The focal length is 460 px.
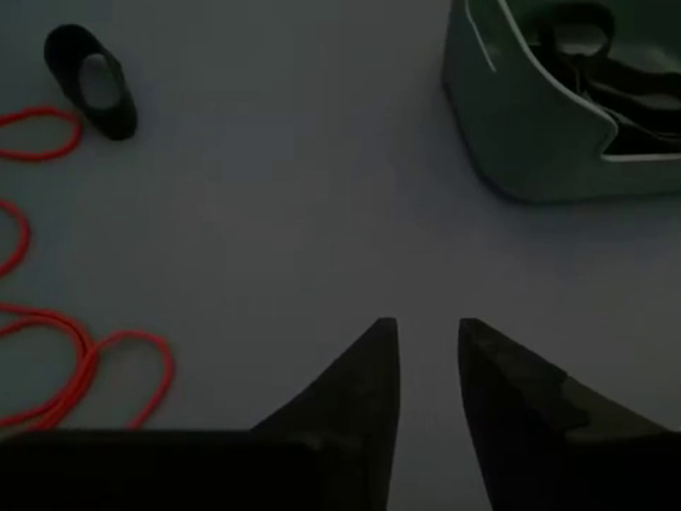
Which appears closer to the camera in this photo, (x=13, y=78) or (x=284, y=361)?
(x=284, y=361)

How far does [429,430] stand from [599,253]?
0.424ft

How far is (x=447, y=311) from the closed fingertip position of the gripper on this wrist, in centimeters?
9.6

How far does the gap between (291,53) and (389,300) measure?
0.154 metres

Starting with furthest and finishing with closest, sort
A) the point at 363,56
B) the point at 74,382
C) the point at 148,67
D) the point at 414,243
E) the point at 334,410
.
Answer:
1. the point at 363,56
2. the point at 148,67
3. the point at 414,243
4. the point at 74,382
5. the point at 334,410

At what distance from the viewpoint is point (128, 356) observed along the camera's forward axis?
0.584ft

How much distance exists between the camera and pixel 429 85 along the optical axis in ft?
0.861

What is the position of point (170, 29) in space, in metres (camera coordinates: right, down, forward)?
(-0.091, -0.122, 0.258)

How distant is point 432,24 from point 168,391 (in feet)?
0.845

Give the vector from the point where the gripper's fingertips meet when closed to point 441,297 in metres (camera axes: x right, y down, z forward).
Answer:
(0.024, 0.000, 0.095)

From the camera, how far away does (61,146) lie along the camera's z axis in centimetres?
21.7

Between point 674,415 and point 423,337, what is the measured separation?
119mm

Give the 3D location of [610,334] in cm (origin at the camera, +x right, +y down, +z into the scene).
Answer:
(12.7, 3.7, 20.3)

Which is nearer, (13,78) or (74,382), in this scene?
(74,382)

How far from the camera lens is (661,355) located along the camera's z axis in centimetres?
20.1

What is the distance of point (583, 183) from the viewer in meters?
0.202

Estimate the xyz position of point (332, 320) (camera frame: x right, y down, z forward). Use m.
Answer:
(-0.003, 0.027, 0.193)

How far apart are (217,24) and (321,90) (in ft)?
0.234

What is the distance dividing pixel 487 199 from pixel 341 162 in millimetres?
77

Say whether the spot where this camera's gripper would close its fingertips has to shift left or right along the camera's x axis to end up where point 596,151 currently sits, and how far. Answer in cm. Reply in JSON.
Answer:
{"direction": "right", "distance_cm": 8.0}

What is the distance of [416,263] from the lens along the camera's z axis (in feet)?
0.686

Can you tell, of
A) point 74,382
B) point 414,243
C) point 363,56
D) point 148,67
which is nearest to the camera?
point 74,382

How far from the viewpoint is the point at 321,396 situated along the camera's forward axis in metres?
0.067

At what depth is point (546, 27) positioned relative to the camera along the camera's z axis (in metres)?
0.269

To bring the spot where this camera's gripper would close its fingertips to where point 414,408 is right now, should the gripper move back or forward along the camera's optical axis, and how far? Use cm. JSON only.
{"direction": "forward", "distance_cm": 7.2}

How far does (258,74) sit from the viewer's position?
0.823 feet

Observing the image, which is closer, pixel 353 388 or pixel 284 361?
pixel 353 388
